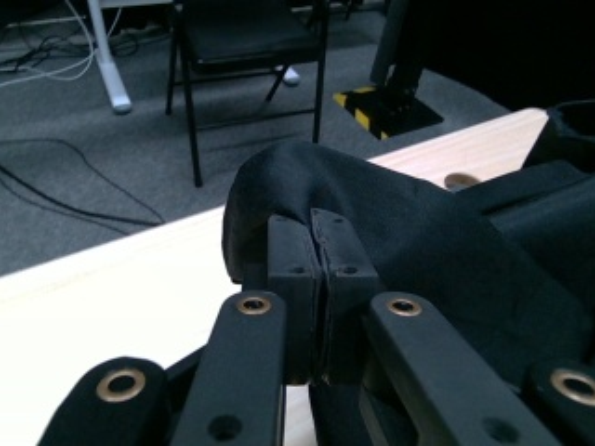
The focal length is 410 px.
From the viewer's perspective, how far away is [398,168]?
477 mm

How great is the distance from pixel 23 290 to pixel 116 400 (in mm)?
319

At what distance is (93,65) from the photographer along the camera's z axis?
5.562ft

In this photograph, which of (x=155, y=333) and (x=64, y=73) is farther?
(x=64, y=73)

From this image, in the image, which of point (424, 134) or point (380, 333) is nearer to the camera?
point (380, 333)

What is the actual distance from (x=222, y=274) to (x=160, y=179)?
1.053 metres

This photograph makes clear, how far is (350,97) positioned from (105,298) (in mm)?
1634

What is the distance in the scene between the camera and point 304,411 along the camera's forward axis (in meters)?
0.276

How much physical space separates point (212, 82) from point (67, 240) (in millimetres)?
956

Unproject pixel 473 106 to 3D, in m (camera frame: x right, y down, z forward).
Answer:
(0.783, -0.521, 1.857)

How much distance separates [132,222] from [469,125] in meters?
1.401

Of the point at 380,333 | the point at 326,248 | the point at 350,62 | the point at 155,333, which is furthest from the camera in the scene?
the point at 350,62

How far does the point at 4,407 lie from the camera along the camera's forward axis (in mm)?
250

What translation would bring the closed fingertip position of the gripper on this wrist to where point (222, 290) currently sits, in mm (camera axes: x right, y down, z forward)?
(-65, 49, 219)

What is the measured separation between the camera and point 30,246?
3.480 feet

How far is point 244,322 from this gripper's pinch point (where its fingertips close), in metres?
0.048

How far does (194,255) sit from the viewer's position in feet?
1.158

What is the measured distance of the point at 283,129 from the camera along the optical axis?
1.578 meters

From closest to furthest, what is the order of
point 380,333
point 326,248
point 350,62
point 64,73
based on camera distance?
point 380,333 < point 326,248 < point 64,73 < point 350,62

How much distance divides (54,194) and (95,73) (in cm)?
73.0

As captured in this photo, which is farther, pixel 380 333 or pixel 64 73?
pixel 64 73

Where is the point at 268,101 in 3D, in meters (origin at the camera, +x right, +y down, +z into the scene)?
(-0.124, -0.511, 1.691)

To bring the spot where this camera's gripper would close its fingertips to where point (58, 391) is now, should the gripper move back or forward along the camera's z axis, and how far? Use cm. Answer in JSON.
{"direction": "forward", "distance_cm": 14.8}

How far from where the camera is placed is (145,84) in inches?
65.23

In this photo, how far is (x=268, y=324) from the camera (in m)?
0.068

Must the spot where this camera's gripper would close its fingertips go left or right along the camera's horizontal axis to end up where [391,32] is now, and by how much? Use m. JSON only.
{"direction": "right", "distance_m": 0.306}

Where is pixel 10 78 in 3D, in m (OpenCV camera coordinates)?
(-1.173, -0.589, 1.562)
